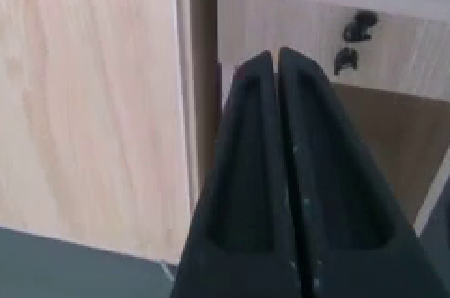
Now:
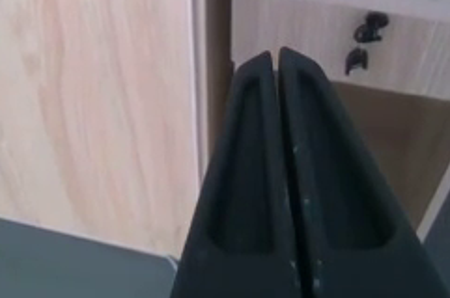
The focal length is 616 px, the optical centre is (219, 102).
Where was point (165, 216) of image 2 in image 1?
[154, 220]
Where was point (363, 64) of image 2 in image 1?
[352, 63]
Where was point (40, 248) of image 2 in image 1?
[29, 254]
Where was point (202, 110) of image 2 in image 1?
[190, 113]
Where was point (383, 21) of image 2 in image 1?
[372, 20]
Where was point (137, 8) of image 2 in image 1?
[120, 9]
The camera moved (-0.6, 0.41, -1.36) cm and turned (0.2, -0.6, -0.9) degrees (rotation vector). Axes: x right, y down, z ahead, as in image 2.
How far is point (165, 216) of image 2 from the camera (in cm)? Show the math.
In image 1: (154, 220)
Lens distortion: small
With the camera's turn undone = (154, 220) rotated by (-0.2, 0.6, 0.9) degrees = (159, 221)
Disparity in x = 159 - 165 = -6 px, too small to triangulate
Estimated depth ~ 86.6 cm
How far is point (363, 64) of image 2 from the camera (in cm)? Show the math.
In image 1: (352, 63)
Lens distortion: small
With the camera's turn undone = (352, 63) rotated by (-0.2, 0.6, 0.9) degrees = (359, 67)
Disparity in x = 359 - 363 = -4 px, too small to triangulate
Estimated depth ~ 56.8 cm
